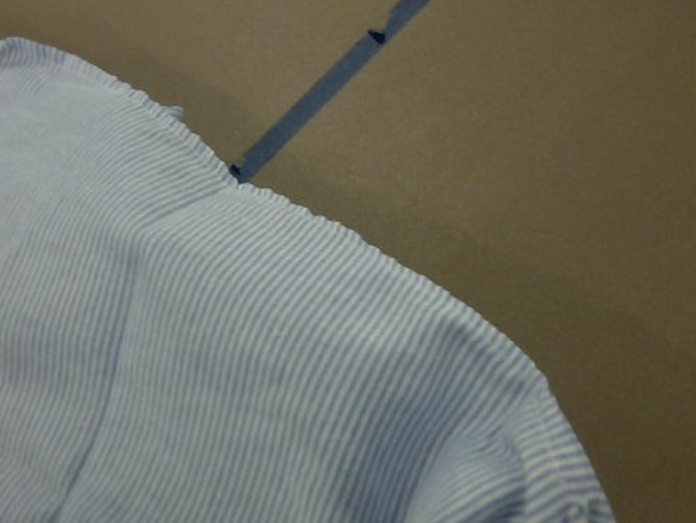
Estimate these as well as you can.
Q: I'd like the distance from the camera to the point at (2, 299).
[A] 0.206 m
[B] 0.125 m
A: A
Q: How far is the point at (635, 70) to the point at (396, 201)?
[A] 0.148 m
[B] 0.087 m
A: B
Q: Of the point at (650, 494) and the point at (635, 70), which sits deeper in the scene?
[A] the point at (650, 494)
[B] the point at (635, 70)
A: B
Q: Would you say the point at (396, 201) sits under 0.13 m away from the camera?
[A] No
[B] Yes
A: A
Q: Distance from the point at (650, 494) to the point at (82, 49)?
[A] 0.197 m
[B] 0.280 m
[C] 0.399 m
[D] 0.138 m
A: B
